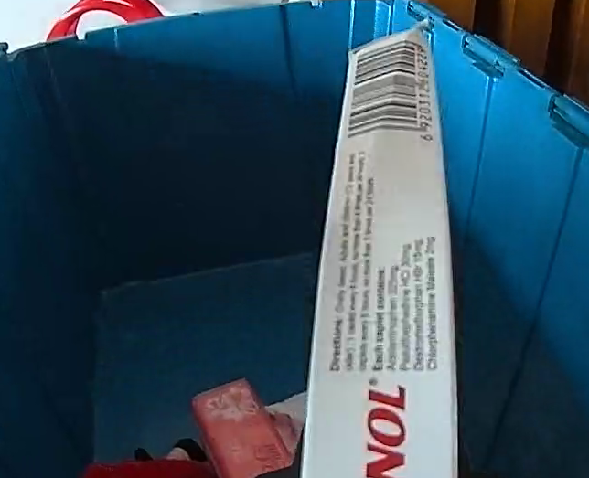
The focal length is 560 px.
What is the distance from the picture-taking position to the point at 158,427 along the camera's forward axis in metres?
0.481

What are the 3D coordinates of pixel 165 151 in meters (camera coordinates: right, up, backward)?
(-0.134, 0.091, -0.570)

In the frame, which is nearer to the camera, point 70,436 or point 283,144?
point 70,436

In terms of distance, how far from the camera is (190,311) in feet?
1.972

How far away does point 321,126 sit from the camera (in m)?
0.588

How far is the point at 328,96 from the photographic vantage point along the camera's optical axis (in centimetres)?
57.2

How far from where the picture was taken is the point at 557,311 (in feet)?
0.954

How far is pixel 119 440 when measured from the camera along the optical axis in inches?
18.49

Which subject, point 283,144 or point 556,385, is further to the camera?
point 283,144

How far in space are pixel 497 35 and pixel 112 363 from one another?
2.304 ft

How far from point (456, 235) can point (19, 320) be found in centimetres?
34.0

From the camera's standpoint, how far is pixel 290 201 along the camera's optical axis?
62.8 cm

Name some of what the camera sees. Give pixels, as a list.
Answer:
- medicine box (387, 362)

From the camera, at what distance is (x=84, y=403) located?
0.481 meters

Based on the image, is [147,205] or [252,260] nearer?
[147,205]

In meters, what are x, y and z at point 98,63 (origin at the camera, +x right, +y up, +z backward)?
(-0.195, 0.172, -0.509)

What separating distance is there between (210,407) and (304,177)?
0.300 meters

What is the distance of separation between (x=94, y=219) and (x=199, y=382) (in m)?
0.217
